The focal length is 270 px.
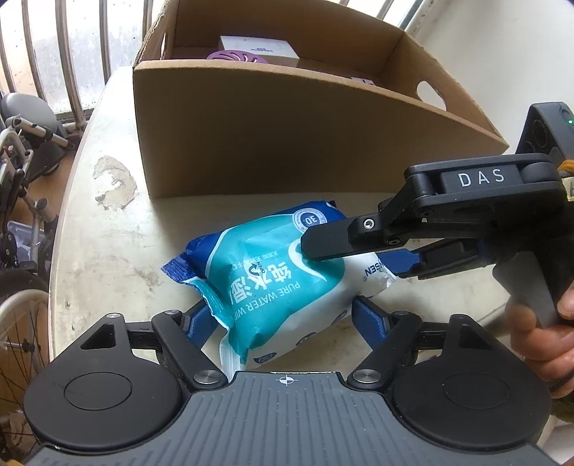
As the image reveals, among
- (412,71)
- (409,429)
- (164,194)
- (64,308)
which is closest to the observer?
(409,429)

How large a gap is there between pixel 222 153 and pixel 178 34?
0.862 ft

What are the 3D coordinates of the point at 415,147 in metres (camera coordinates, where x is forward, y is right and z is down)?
(0.190, 0.104, -0.074)

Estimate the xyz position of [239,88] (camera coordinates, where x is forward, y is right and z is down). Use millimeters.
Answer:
(119, -24, -77)

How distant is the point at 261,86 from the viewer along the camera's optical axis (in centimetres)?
12.1

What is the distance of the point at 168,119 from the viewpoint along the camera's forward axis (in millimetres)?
126

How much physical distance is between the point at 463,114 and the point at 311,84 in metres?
0.246

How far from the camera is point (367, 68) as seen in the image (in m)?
0.357

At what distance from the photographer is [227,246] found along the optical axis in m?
0.132

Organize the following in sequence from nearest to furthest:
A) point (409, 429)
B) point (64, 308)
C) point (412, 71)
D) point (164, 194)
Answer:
1. point (409, 429)
2. point (64, 308)
3. point (164, 194)
4. point (412, 71)

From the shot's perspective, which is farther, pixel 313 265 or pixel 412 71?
pixel 412 71

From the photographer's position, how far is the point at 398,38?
304mm

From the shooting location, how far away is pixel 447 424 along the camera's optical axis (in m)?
0.038

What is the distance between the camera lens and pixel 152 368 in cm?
6.0

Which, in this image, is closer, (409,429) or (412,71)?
(409,429)

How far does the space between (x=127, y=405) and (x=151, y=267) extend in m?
0.131

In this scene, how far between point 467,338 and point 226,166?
0.557 ft

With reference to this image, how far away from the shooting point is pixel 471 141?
18.8 cm

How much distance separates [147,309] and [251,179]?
0.388 feet

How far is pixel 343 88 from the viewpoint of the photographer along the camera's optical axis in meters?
0.130

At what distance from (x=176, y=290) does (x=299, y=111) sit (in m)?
0.134

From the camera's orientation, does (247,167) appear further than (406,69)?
No

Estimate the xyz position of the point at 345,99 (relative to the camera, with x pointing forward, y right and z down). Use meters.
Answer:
(0.137, 0.034, -0.081)
